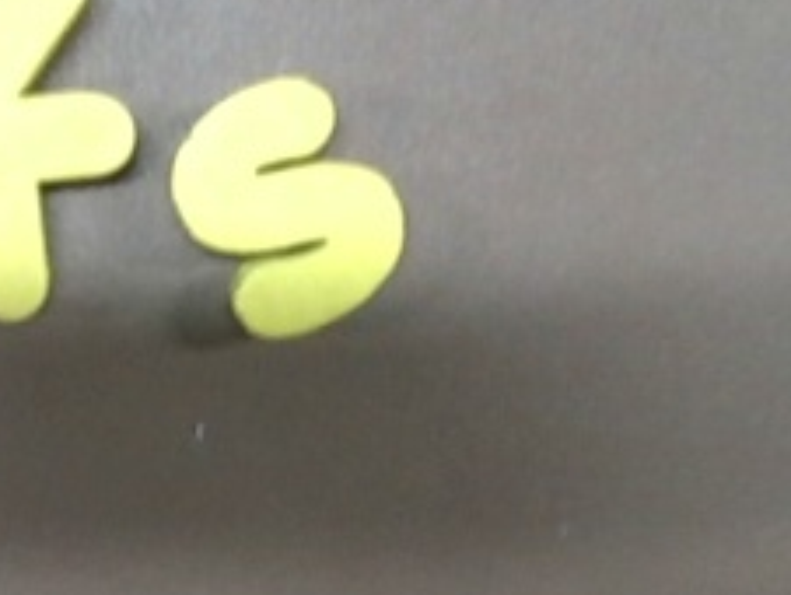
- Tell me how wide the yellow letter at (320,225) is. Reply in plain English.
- Measured across, the yellow letter at (320,225) comes to 0.016m.
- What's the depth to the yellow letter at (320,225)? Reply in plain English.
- In camera coordinates, the yellow letter at (320,225) has a depth of 0.136m.
